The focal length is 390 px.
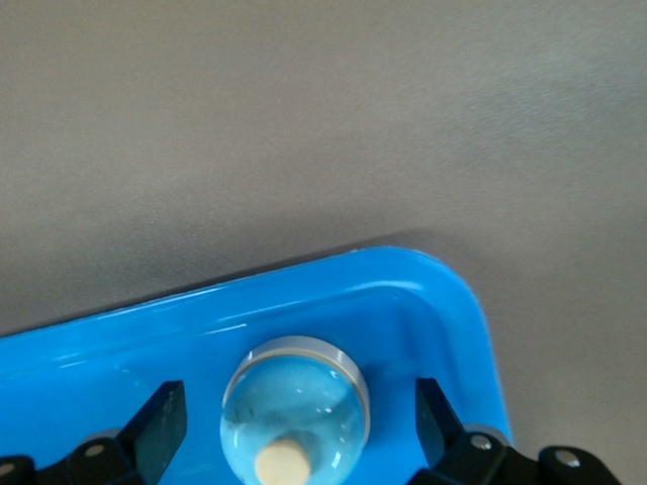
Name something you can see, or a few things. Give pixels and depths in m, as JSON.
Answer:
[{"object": "blue bell", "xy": [294, 425], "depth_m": 0.143}]

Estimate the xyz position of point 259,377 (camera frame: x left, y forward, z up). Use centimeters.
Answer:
(2.6, 15.2, -5.2)

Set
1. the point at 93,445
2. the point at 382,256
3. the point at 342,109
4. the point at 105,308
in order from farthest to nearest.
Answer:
the point at 105,308
the point at 342,109
the point at 382,256
the point at 93,445

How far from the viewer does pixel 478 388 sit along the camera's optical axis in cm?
14.1

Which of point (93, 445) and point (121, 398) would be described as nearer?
point (93, 445)

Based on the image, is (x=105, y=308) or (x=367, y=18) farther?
(x=105, y=308)

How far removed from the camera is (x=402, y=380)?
0.172 metres

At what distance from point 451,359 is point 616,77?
0.127 meters

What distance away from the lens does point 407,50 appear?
15.7 cm

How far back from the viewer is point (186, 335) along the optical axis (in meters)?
0.177

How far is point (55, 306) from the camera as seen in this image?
186mm

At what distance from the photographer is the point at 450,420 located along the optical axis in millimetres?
118

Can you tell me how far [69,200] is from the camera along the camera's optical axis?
0.583 ft

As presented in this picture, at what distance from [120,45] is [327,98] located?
0.302ft

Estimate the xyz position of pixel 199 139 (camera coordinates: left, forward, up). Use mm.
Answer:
(55, 169, 45)

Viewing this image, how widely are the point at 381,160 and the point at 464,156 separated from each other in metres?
0.034

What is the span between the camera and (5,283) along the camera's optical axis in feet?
0.612

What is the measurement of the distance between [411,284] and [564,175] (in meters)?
0.082
